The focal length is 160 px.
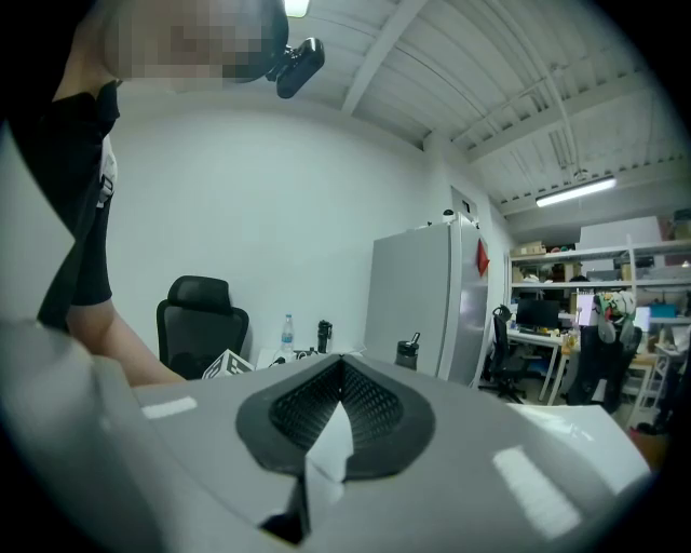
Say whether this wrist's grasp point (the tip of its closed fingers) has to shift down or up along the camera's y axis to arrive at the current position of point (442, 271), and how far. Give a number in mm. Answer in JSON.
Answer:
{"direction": "up", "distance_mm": 65}

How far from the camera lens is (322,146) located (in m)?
1.027

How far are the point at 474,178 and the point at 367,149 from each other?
1329 mm

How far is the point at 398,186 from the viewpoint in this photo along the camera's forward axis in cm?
125.0

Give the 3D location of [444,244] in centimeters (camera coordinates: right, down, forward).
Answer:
(41.5, -12.6, 61.6)

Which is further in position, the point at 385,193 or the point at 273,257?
the point at 385,193

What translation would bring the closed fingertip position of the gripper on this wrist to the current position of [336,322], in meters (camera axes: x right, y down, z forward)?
(-0.051, 0.254, 0.912)

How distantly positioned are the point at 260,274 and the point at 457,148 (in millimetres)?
2323

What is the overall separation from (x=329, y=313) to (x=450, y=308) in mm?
685

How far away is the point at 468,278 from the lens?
0.576 meters

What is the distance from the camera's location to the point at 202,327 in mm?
660

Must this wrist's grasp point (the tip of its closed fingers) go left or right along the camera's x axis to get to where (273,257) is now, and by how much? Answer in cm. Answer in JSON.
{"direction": "left", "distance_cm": 41.2}

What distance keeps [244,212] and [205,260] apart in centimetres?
36.4

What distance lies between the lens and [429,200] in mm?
1368

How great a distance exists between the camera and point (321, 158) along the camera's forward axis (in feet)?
3.350

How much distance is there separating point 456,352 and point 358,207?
3.373 ft

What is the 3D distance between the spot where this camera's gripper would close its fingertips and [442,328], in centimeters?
63.7

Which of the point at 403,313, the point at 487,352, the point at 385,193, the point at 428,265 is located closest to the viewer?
the point at 428,265

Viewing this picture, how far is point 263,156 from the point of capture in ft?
2.897

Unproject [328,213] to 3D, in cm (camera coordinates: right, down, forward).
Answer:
(-10.9, -40.3, 102.7)

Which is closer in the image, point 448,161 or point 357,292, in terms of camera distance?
point 357,292

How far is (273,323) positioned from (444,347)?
87.7cm

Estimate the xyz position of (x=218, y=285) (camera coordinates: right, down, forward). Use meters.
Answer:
(-0.654, 0.058, 0.715)

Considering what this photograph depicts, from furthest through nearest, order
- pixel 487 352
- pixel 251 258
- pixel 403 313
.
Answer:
1. pixel 487 352
2. pixel 251 258
3. pixel 403 313

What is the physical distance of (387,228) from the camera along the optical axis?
1183mm

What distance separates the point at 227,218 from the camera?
80.9cm

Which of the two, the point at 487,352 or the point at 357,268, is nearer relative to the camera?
the point at 357,268
